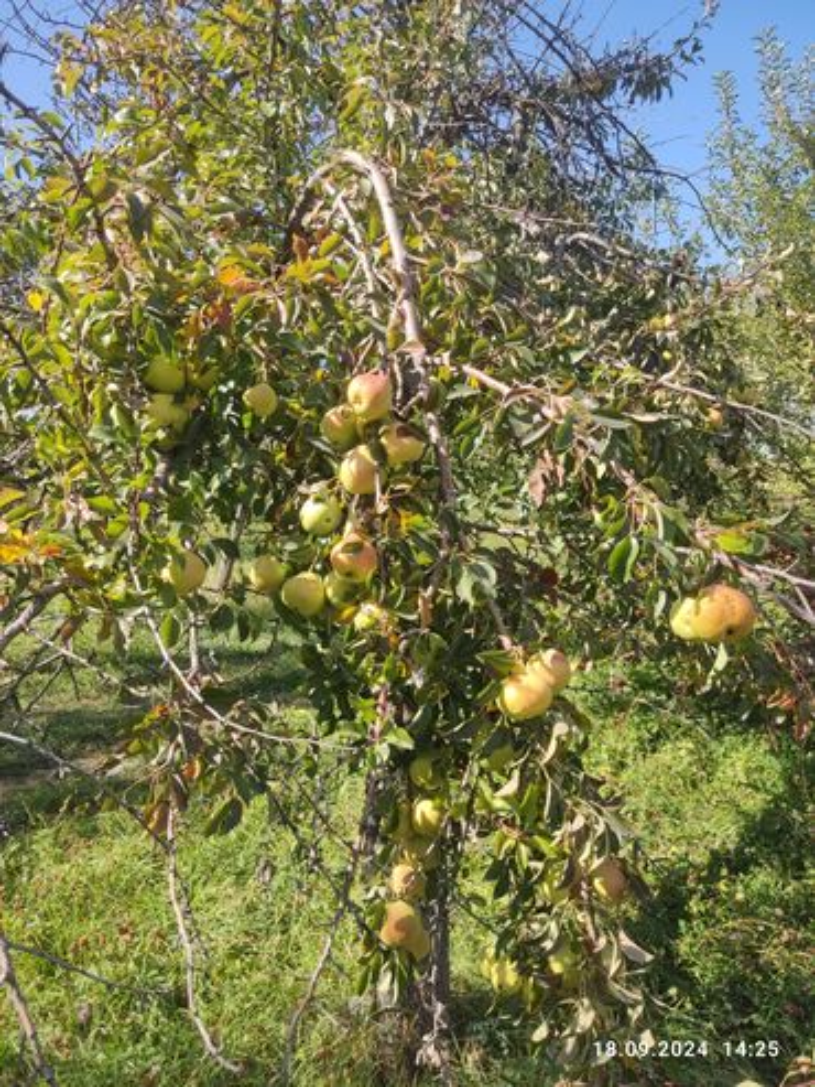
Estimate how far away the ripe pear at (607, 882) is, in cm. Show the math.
Endpoints: (612, 856), (612, 903)
Physical size ≈ 6.7 cm
Size in the image = 903 − 856 = 47 px
Focal length ≈ 950 px
Depth = focal length × physical size ÷ size in the image = 950 × 6.7 ÷ 47 = 135.4 cm
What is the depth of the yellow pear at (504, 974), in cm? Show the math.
Endpoints: (482, 974), (522, 974)
Physical size ≈ 6.5 cm
Size in the image = 522 − 482 = 40 px
Depth = focal length × physical size ÷ size in the image = 950 × 6.5 ÷ 40 = 154.4 cm
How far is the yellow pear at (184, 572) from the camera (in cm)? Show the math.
Endpoints: (200, 557), (171, 587)
Physical size ≈ 6.4 cm
Size in the image = √((200 − 171)² + (587 − 557)²) = 42 px
Depth = focal length × physical size ÷ size in the image = 950 × 6.4 ÷ 42 = 144.8 cm
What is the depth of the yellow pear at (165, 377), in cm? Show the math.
Endpoints: (145, 375), (185, 375)
Physical size ≈ 6.2 cm
Size in the image = 185 − 145 = 40 px
Depth = focal length × physical size ÷ size in the image = 950 × 6.2 ÷ 40 = 147.2 cm
